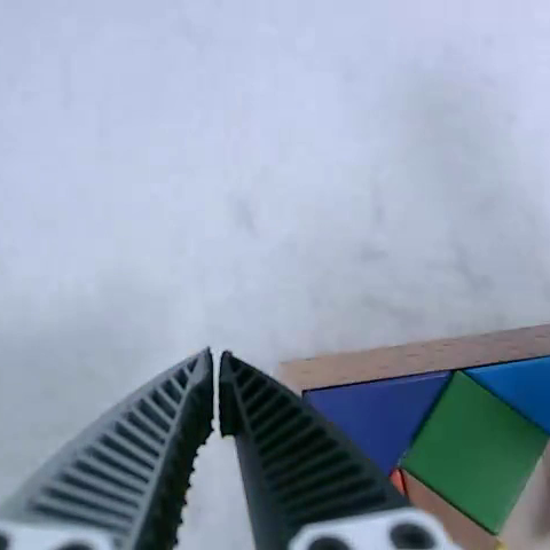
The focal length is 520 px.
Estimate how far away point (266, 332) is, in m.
0.167
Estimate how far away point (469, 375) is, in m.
0.163
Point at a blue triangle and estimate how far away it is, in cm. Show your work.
Pixel: (541, 386)
Edge pixels: (532, 360), (542, 428)
Span in pixels = sqrt((542 - 532)^2 + (428 - 360)^2) = 69 px
Real span: about 2.1 cm
Distance from the camera = focal length * real span / span in pixels = 520 * 2.1 / 69 = 15.8 cm
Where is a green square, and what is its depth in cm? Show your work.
Pixel: (477, 452)
Edge pixels: (429, 418), (523, 485)
Span in pixels = sqrt((523 - 429)^2 + (485 - 418)^2) = 115 px
Real span: about 3.4 cm
Distance from the camera = focal length * real span / span in pixels = 520 * 3.4 / 115 = 15.4 cm
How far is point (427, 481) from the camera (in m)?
0.154
